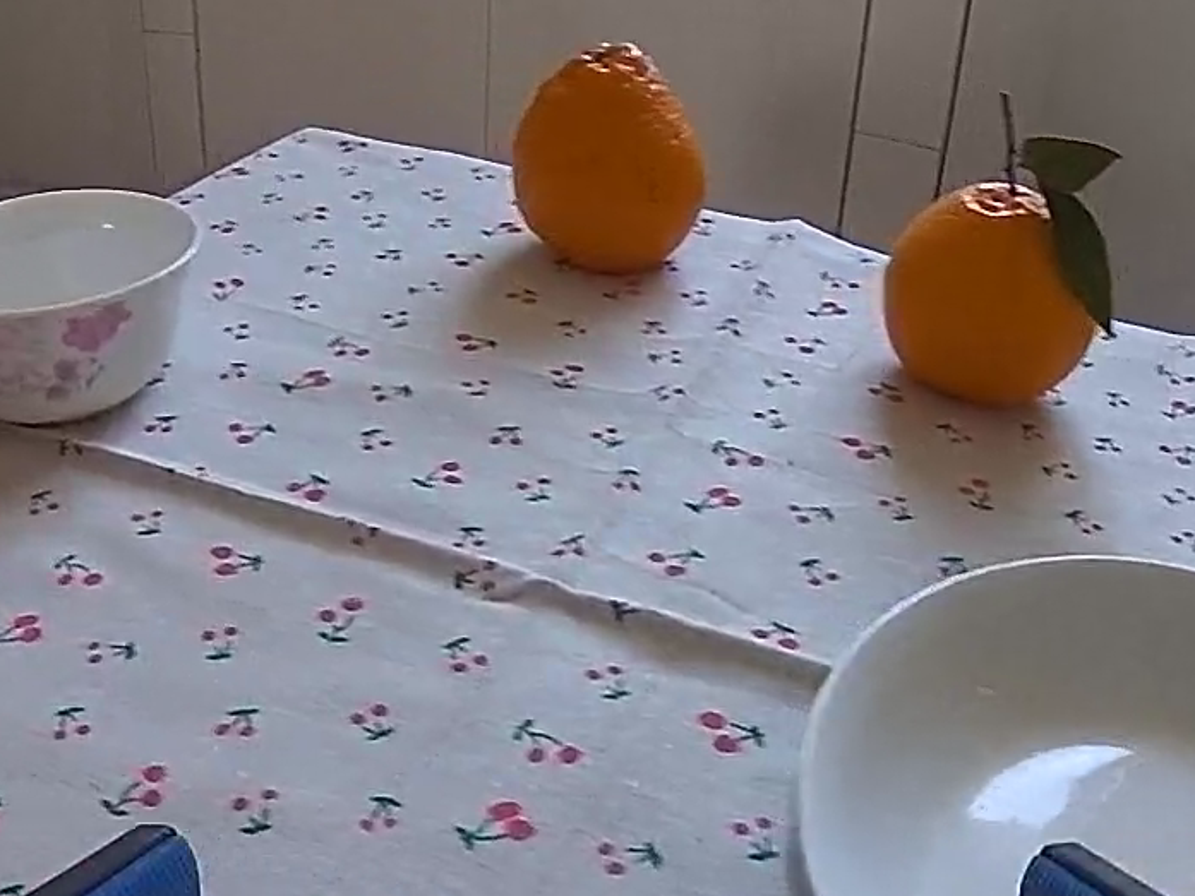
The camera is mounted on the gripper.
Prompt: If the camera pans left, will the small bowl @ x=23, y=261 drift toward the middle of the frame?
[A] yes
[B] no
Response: A

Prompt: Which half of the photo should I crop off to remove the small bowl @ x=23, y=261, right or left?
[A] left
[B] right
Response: A

